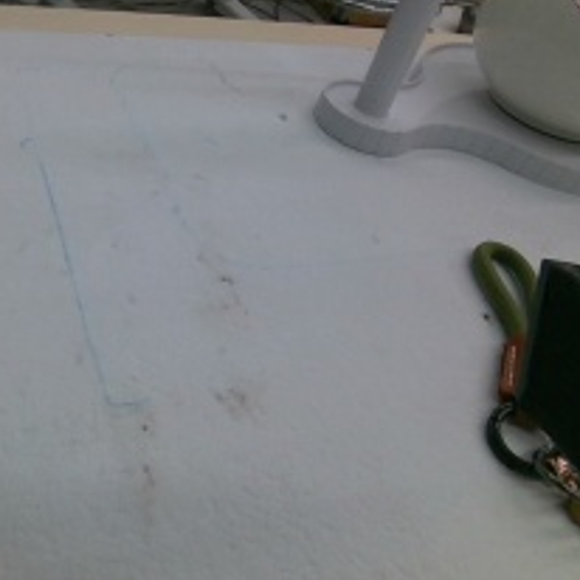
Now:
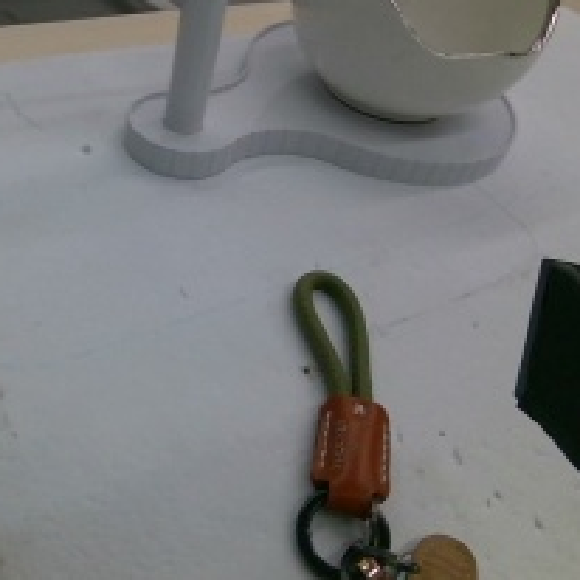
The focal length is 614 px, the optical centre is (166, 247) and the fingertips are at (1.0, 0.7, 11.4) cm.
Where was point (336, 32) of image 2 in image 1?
[521, 47]
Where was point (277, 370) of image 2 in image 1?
[460, 311]
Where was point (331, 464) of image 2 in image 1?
[515, 382]
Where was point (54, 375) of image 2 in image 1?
[273, 277]
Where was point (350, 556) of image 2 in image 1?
[540, 455]
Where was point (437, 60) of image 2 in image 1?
out of view
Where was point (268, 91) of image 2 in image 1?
[440, 98]
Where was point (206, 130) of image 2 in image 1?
[391, 118]
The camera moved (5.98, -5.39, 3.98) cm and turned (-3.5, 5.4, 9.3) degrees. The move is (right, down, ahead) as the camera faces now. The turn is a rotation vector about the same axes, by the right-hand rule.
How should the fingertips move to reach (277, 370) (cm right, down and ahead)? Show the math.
Same point in image 1: (460, 311)
Lens distortion: small
Corrected for the turn = (460, 311) rotated by (3.5, -5.4, -9.3) degrees = (395, 230)
Parallax in y = 230 - 370 = -140 px
Pixels from centre = 230 - 247 = -17 px
Depth = (focal length * move down - pixels from centre * move ahead) / parallax = (614 * (-5.39) - (-17) * 3.98) / (-140) = (-3309.46 - (-67.66)) / (-140) = -3241.8 / (-140) = 23.2 cm
Right of the camera = (x - centre x) * depth / focal length = (277 - 166) * 23.2 / 614 = 4.2 cm
Down from the camera = (y - centre y) * depth / focal length = (370 - 247) * 23.2 / 614 = 4.6 cm
From the fingertips = (right, down, depth) - fingertips = (4.2, 4.6, 23.2) - (1.0, 0.7, 11.4) = (3.2, 3.9, 11.8) cm
Would closing now pinch that exact spot? no
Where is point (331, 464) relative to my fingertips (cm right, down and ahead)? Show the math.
Same point in image 1: (515, 382)
Lens distortion: small
Corrected for the turn = (515, 382) rotated by (3.5, -5.4, -9.3) degrees = (453, 288)
Parallax in y = 288 - 464 = -176 px
Pixels from centre = 288 - 247 = 41 px
Depth = (focal length * move down - pixels from centre * move ahead) / parallax = (614 * (-5.39) - 41 * 3.98) / (-176) = (-3309.46 - 163.18) / (-176) = -3472.64 / (-176) = 19.7 cm
Right of the camera = (x - centre x) * depth / focal length = (331 - 166) * 19.7 / 614 = 5.3 cm
Down from the camera = (y - centre y) * depth / focal length = (464 - 247) * 19.7 / 614 = 7.0 cm
From the fingertips = (right, down, depth) - fingertips = (5.3, 7.0, 19.7) - (1.0, 0.7, 11.4) = (4.3, 6.3, 8.3) cm
Would closing now pinch that exact spot? no
